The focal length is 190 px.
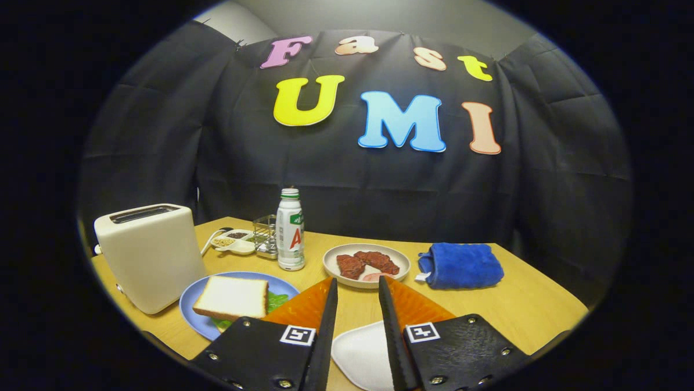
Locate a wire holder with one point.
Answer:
(263, 235)

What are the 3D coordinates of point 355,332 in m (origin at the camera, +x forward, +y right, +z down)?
(0.198, 0.008, 0.217)

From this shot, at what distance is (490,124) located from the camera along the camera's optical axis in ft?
2.011

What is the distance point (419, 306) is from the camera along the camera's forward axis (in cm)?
8.7

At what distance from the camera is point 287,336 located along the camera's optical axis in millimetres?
56

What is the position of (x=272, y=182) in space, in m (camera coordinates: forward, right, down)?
(0.738, -0.308, -0.063)

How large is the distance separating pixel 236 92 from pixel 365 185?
87.5 cm

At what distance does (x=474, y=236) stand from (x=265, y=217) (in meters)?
0.807

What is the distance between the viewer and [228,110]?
731 mm

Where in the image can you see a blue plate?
(193,301)

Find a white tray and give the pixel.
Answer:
[361,356]

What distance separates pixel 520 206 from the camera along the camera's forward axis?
0.614m

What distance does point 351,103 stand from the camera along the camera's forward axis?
699 mm

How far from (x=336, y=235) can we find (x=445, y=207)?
453 millimetres

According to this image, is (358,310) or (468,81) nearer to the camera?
(358,310)

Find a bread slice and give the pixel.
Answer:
(232, 297)

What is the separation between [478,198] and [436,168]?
237 millimetres

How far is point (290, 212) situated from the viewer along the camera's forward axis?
38.1 cm

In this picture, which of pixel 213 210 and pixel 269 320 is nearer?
pixel 269 320

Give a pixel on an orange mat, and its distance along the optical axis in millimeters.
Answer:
[306, 306], 93 millimeters

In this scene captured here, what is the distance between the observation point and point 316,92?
0.709 m

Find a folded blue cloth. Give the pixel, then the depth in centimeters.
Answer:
(463, 266), 31.3 centimeters

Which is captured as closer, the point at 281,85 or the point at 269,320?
the point at 269,320
